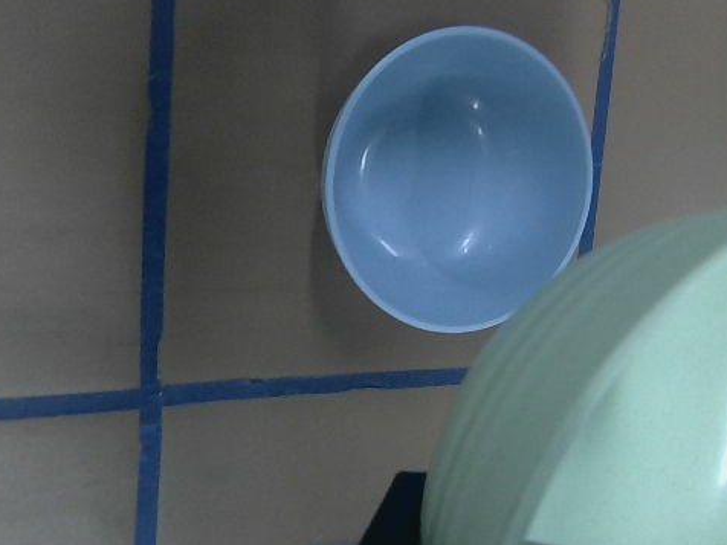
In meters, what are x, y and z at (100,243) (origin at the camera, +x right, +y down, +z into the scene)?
(-0.117, -0.013, 0.317)

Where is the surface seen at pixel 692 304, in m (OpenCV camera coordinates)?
(0.066, 0.006, 0.141)

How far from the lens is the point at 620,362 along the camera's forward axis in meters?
0.097

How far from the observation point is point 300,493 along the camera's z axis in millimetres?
375

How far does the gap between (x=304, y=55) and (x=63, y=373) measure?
183 millimetres

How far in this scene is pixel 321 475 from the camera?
1.238 ft

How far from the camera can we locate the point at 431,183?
0.357 meters

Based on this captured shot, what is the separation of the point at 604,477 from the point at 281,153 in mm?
232

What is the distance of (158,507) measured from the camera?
1.140ft

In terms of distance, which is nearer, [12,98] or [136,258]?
[12,98]

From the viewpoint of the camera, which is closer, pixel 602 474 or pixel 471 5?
pixel 602 474

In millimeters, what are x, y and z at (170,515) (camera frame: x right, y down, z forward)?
(-95, 119, 351)

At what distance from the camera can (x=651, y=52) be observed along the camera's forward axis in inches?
16.05

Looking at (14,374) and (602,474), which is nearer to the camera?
(602,474)

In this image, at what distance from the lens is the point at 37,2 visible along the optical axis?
0.292m

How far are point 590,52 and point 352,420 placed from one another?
242 mm

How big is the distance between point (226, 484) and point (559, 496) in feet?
0.804

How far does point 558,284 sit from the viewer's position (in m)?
0.130

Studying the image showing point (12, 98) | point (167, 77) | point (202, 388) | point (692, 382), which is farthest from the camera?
point (202, 388)

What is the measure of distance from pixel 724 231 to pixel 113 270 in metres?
0.272

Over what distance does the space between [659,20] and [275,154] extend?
0.241 m

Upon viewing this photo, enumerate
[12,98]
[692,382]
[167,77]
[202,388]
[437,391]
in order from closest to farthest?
[692,382], [12,98], [167,77], [202,388], [437,391]

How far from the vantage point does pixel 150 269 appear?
32.7cm
